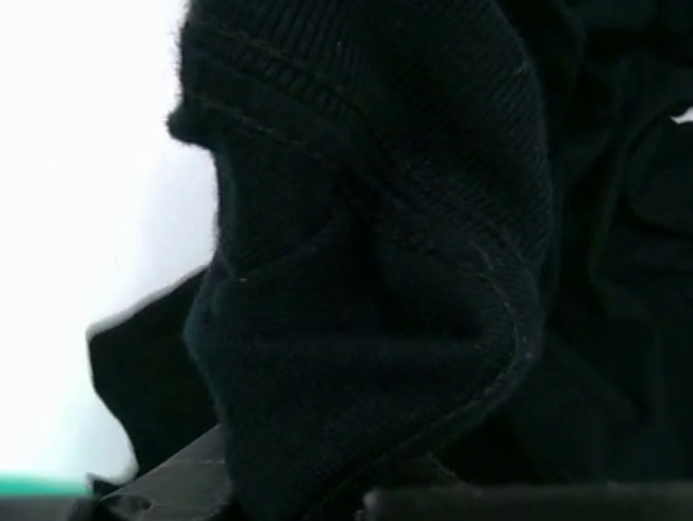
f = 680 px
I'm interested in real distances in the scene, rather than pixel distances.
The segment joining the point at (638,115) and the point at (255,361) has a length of 26.7cm.
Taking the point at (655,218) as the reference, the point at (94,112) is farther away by 10.9cm.
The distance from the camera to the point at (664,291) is 30.1cm.
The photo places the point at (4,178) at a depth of 40.5cm.
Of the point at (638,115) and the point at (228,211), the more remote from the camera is the point at (638,115).
